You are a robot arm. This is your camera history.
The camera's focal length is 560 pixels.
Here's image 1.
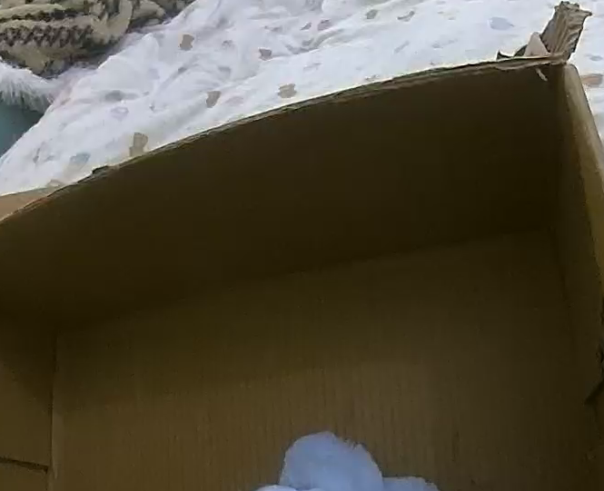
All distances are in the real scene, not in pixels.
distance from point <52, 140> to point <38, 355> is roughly 35.1 cm
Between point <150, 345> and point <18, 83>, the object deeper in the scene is point <18, 83>.
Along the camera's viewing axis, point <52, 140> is 56.5 cm out.
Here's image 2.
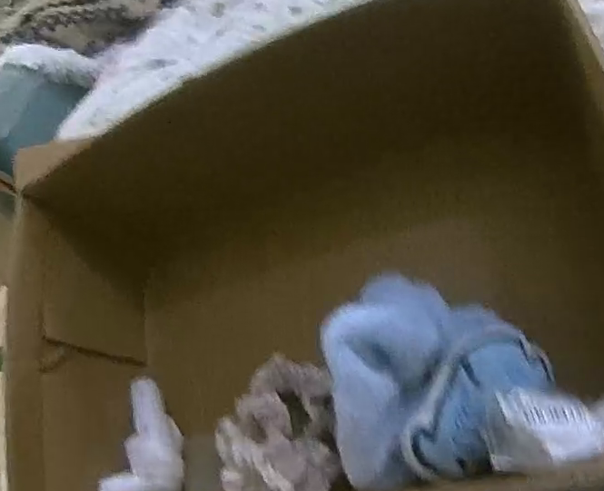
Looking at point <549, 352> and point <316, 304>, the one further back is point <316, 304>.
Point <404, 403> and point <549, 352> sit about 7.4 cm from each other.
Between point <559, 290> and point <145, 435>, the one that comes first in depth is point <559, 290>.
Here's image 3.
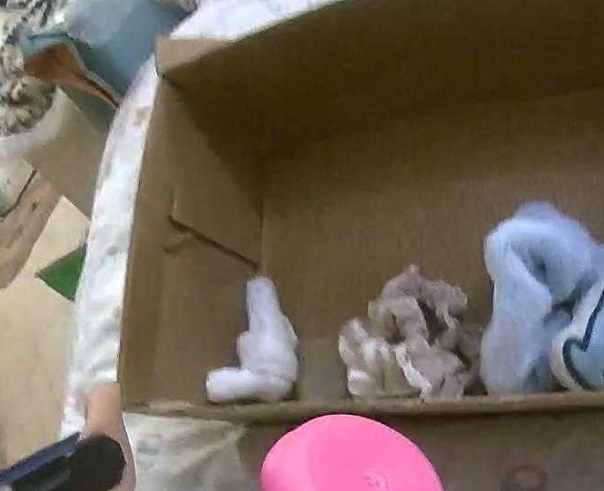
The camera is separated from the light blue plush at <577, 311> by 19.5 cm.
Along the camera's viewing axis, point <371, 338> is 26.2 cm out.
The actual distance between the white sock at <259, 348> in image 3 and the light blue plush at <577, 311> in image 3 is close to 16.0 cm.
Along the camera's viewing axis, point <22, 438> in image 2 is 23.5 cm out.
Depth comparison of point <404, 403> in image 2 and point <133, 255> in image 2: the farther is point <133, 255> in image 2.
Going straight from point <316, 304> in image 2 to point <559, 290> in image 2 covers 12.1 cm.
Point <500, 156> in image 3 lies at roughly 29.0 cm from the camera.
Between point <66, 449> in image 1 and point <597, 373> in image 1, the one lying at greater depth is point <66, 449> in image 1.
